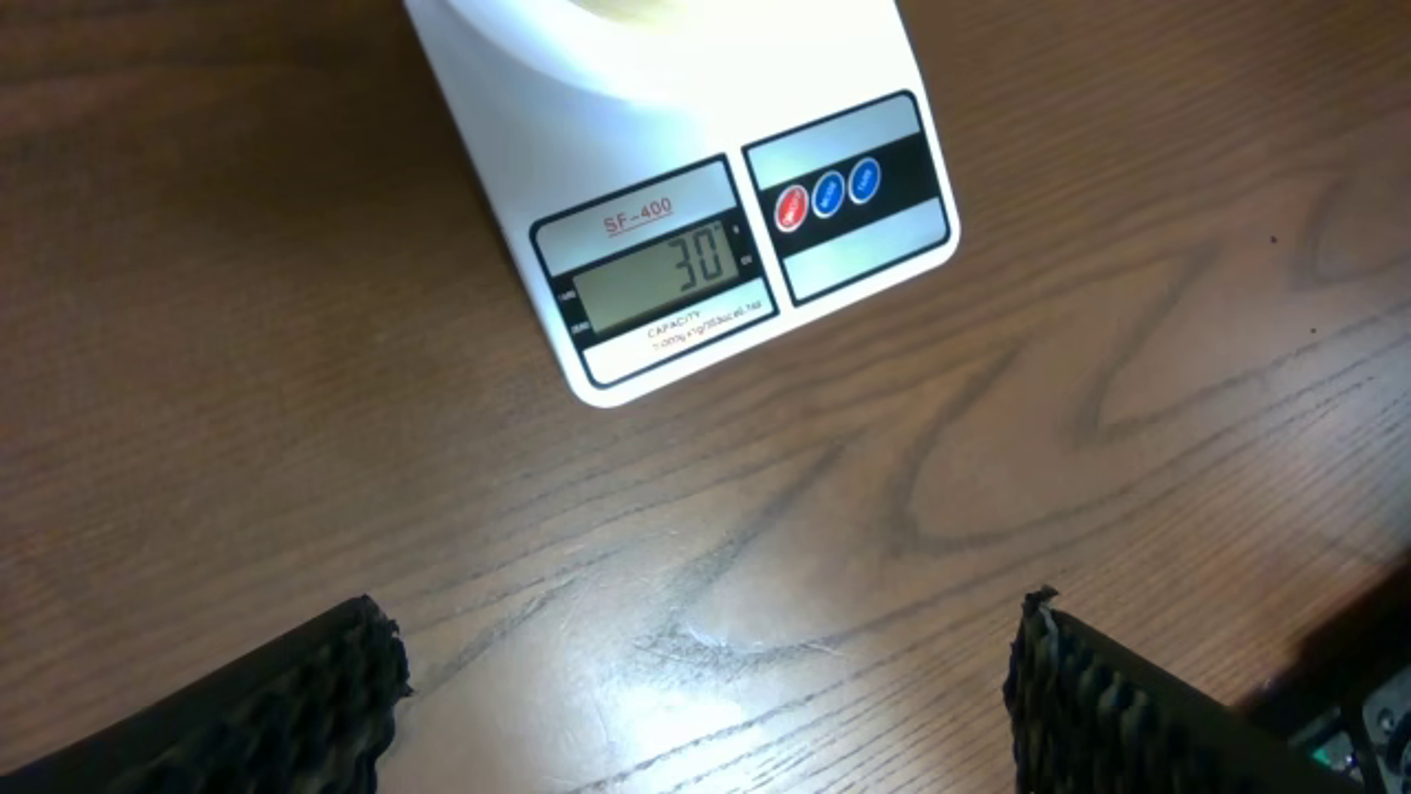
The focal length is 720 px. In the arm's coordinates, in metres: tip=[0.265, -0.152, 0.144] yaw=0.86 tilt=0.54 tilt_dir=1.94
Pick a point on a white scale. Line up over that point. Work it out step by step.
White scale: at (708, 157)
Where the gripper would land: (584, 502)
Error right in the picture ≈ 0.034 m
Error up in the picture ≈ 0.112 m
Picture right, in the arm's axes = (cos(yaw), sin(yaw)) = (cos(0.86), sin(0.86)) = (0.652, 0.758)
Picture up, in the arm's axes = (-sin(yaw), cos(yaw)) = (-0.758, 0.652)
Move = error right × picture right + error up × picture up = 0.034 × (0.652, 0.758) + 0.112 × (-0.758, 0.652) = (-0.063, 0.099) m
Goal = tip + move = (0.265, -0.152) + (-0.063, 0.099) = (0.202, -0.053) m
Distance to move = √((-0.063)² + 0.099²) = 0.117 m
Lined up before moving (within 0.02 m)? 0.117 ≥ 0.02, so no
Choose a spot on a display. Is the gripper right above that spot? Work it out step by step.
Display: at (677, 267)
Where the gripper would land: (584, 502)
Error right in the picture ≈ 0.026 m
Error up in the picture ≈ 0.078 m
Picture right, in the arm's axes = (cos(yaw), sin(yaw)) = (cos(0.86), sin(0.86)) = (0.652, 0.758)
Picture up, in the arm's axes = (-sin(yaw), cos(yaw)) = (-0.758, 0.652)
Move = error right × picture right + error up × picture up = 0.026 × (0.652, 0.758) + 0.078 × (-0.758, 0.652) = (-0.042, 0.071) m
Goal = tip + move = (0.265, -0.152) + (-0.042, 0.071) = (0.223, -0.081) m
Distance to move = √((-0.042)² + 0.071²) = 0.082 m
Lined up (within 0.02 m)? 0.082 ≥ 0.02, so no
